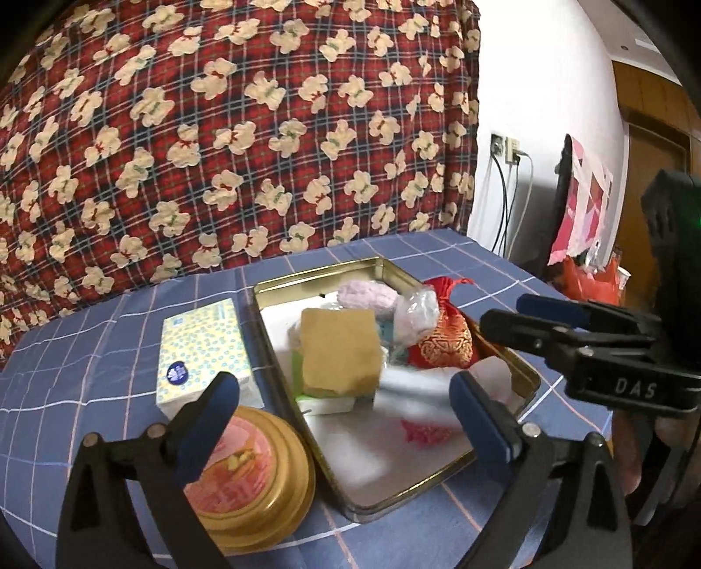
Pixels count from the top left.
The z-distance from the camera to the yellow sponge located at (340,352) is 18.8 centimeters.
The z-distance from the camera to the red bear-print cloth located at (219,131) is 34.7 centimeters.
The z-distance from the camera to the pink lid located at (249,476) is 13.0 centimeters.
The z-distance from the camera to the tissue box located at (206,349) is 22.1 centimeters.
The z-distance from the camera to the spot at pixel (295,290) is 36.1 centimeters.
The z-distance from the camera to the spot at pixel (478,489) is 15.6 centimeters.
Comparing the spot at pixel (360,479) and the rectangular metal tin located at (521,367), the more distant object is the rectangular metal tin located at (521,367).
